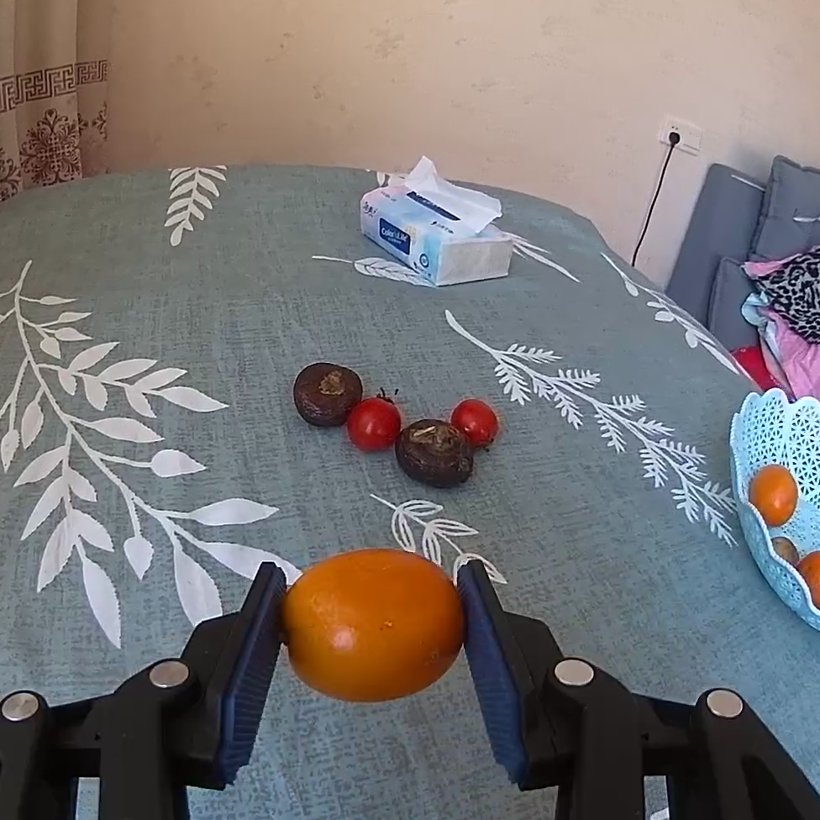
Ignoring how they appear in the image, which is smaller: the dark brown wrinkled round fruit located at [327, 391] or the tissue box located at [402, 219]?
dark brown wrinkled round fruit
Does the large orange located at [374, 625] come in narrower than 8 centimetres?
Yes
If a person carried the large orange located at [374, 625] to the dark brown wrinkled round fruit located at [327, 391], would they be moving it farther from the camera or closer to the camera?
farther
If the tissue box located at [402, 219] marks the destination, how far should the large orange located at [374, 625] travel left/right, up/down and forward/back as the camera sees it? (Unit: cm) Count right and up and forward as positive.
[+3, +23, +33]
Moving the dark brown wrinkled round fruit located at [327, 391] toward the tissue box located at [402, 219]: up or down, as seen in the picture?
up
